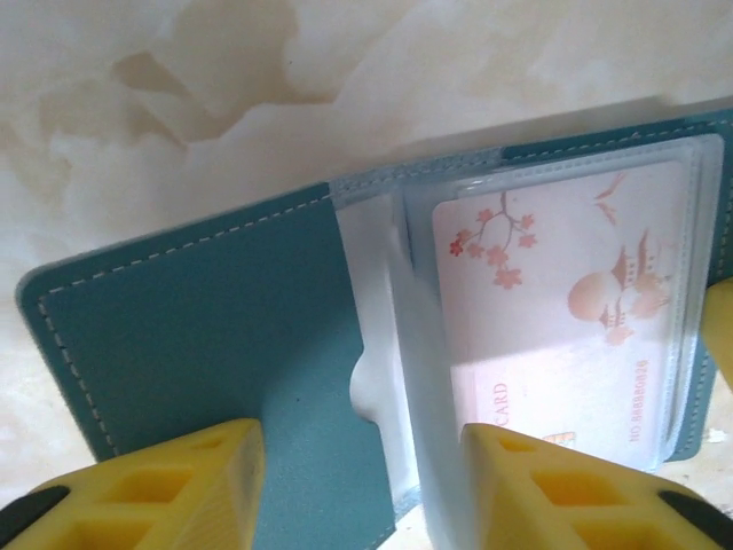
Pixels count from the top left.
1. So how far away from us is the white credit card @ (x=560, y=298) in this picture?
Its depth is about 10.5cm.
2. What's the range from the camera to the point at (x=60, y=405)?
The point at (x=60, y=405) sits about 12.7cm away.
3. is the camera less than 20cm away from the point at (x=383, y=60)
yes
4. From where this photo was taken, how far away is the point at (x=159, y=439)?
Roughly 8.9cm from the viewpoint.
5. How far back from the lens is the point at (x=298, y=479)?
Approximately 11.0cm.
6. please estimate depth for the point at (x=285, y=527)
Maybe 11.1cm.
7. Estimate how far the point at (x=159, y=439) lies from the white credit card @ (x=560, y=298) in the physical scene.
Around 9.3cm.
